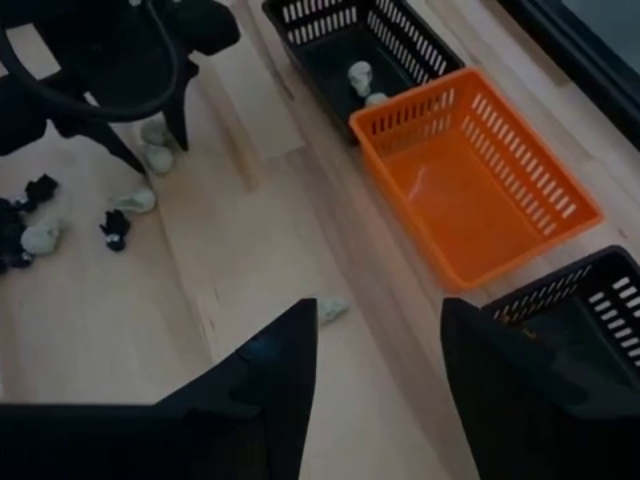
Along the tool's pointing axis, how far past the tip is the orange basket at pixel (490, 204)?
24.1 centimetres
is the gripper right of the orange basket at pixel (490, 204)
nope
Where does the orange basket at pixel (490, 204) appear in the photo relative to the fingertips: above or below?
above
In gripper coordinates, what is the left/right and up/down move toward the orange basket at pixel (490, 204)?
right 11.4 centimetres, down 3.8 centimetres
